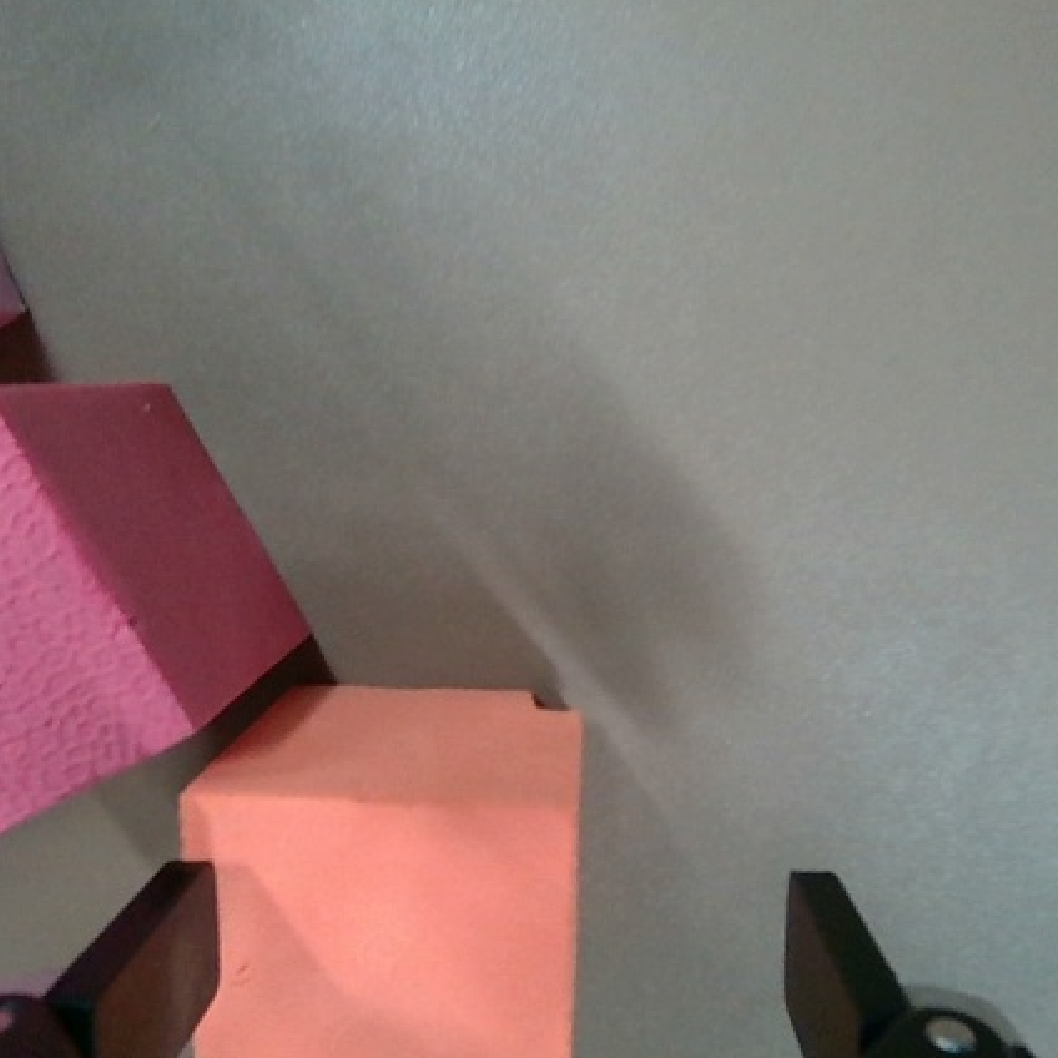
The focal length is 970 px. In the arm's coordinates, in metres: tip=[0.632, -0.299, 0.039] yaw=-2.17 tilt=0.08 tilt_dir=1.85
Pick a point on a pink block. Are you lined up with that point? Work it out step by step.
Pink block: pixel (33, 592)
Where the gripper would land: (503, 920)
Offset right in the image ~ -0.068 m
Offset up in the image ~ 0.060 m
Image right, in the arm's axes = (cos(yaw), sin(yaw)) = (cos(-2.17), sin(-2.17)) = (-0.564, -0.826)
Image up, in the arm's axes = (-sin(yaw), cos(yaw)) = (0.826, -0.564)
Move = offset right * image right + offset up * image up = -0.068 * (-0.564, -0.826) + 0.060 * (0.826, -0.564) = (0.088, 0.022) m
Goal = tip + move = (0.632, -0.299) + (0.088, 0.022) = (0.720, -0.277) m
Distance to move = sqrt(0.088**2 + 0.022**2) = 0.091 m
Lined up (within 0.02 m)? 0.091 >= 0.02, so no
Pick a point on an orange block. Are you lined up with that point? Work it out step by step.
Orange block: pixel (388, 832)
Where the gripper would land: (503, 920)
Offset right in the image ~ -0.015 m
Offset up in the image ~ 0.022 m
Image right, in the arm's axes = (cos(yaw), sin(yaw)) = (cos(-2.17), sin(-2.17)) = (-0.564, -0.826)
Image up, in the arm's axes = (-sin(yaw), cos(yaw)) = (0.826, -0.564)
Move = offset right * image right + offset up * image up = -0.015 * (-0.564, -0.826) + 0.022 * (0.826, -0.564) = (0.027, 0.000) m
Goal = tip + move = (0.632, -0.299) + (0.027, 0.000) = (0.659, -0.299) m
Distance to move = sqrt(0.027**2 + 0.000**2) = 0.027 m
Lined up (within 0.02 m)? 0.027 >= 0.02, so no
